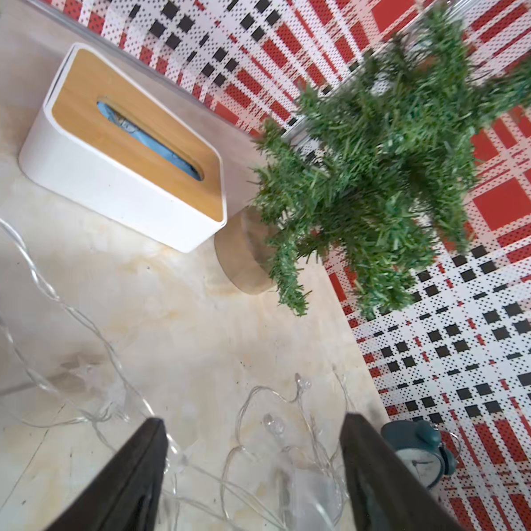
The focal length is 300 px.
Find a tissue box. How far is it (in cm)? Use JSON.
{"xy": [102, 153], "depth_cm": 23.5}
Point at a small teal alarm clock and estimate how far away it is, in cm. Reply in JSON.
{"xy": [412, 437], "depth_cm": 46.5}
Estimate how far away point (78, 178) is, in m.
0.25
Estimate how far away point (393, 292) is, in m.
0.30
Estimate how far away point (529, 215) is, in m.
0.53
